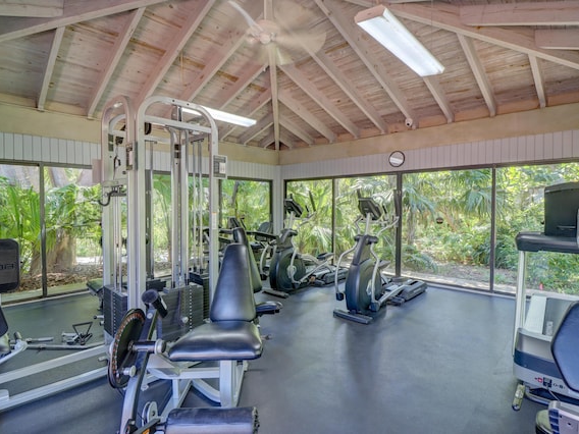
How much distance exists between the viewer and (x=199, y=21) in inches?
154

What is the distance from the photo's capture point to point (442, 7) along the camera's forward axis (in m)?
3.52

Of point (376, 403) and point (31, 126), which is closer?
point (376, 403)

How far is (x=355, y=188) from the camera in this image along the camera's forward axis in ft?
22.9

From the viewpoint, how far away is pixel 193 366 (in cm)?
302

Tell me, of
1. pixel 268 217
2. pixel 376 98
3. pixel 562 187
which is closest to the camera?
pixel 562 187

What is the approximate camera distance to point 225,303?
254cm

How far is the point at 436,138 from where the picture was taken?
18.9ft

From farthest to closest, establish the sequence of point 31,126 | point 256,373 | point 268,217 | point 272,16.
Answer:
1. point 268,217
2. point 31,126
3. point 272,16
4. point 256,373

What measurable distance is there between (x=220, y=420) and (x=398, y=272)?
514 centimetres

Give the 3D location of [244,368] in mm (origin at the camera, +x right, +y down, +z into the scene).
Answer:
(-393, 1315, 2857)

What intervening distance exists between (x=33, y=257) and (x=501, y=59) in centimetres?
725

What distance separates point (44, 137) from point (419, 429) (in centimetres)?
593

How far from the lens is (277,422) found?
2.21 meters

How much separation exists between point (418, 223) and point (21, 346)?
5.79m

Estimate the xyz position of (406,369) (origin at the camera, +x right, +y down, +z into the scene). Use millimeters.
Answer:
(1040, 1357, 2916)

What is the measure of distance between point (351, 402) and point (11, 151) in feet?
17.8

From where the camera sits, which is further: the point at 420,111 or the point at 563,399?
the point at 420,111

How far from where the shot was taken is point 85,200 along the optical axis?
215 inches

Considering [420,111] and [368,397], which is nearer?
[368,397]

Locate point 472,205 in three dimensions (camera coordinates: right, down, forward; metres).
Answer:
(3.12, -0.20, 5.58)

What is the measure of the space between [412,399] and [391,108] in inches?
195

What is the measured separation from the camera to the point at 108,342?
2967 mm
